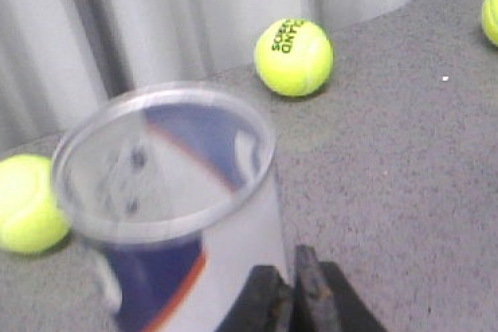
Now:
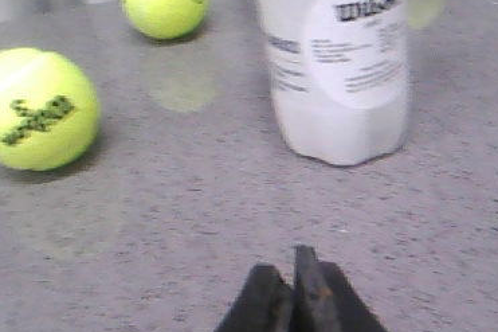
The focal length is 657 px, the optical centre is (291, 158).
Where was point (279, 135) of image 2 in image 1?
out of view
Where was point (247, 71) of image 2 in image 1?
hidden
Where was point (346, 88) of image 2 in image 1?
out of view
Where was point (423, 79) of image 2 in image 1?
hidden
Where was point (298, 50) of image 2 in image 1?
out of view
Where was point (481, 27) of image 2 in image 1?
[376, 223]
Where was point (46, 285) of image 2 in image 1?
out of view
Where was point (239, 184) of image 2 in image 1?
out of view
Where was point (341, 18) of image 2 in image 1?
out of view
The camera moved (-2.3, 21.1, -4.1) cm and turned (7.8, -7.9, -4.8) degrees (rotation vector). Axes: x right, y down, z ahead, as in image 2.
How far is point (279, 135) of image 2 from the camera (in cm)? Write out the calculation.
In image 1: out of view, so can't triangulate
Depth ≈ 38.9 cm
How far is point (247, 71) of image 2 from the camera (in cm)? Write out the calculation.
In image 1: hidden, so can't triangulate
Depth ≈ 46.7 cm
